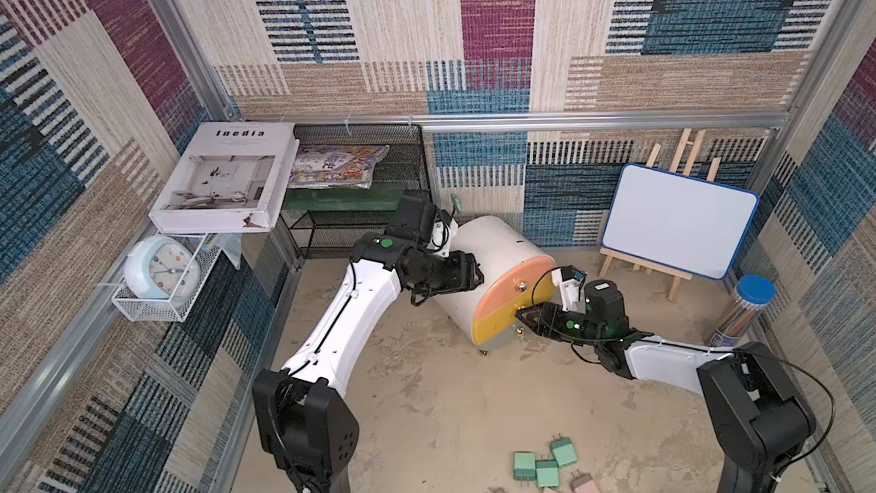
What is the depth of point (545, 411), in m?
0.94
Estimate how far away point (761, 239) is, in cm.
111.3
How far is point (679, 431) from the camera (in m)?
0.91
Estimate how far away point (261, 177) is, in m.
0.77
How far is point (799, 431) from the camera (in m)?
0.52
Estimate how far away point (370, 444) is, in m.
0.91
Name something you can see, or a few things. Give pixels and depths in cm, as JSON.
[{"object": "green plug cube one", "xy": [565, 454], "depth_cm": 86.5}, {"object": "blue lid pencil canister", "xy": [754, 292], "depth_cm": 87.6}, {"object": "green plug cube three", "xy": [547, 470], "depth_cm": 84.6}, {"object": "colourful snack bag", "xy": [316, 164], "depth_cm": 86.0}, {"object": "white board on easel", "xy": [697, 227], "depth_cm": 98.9}, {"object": "white magazine book", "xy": [229, 177], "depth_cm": 76.2}]
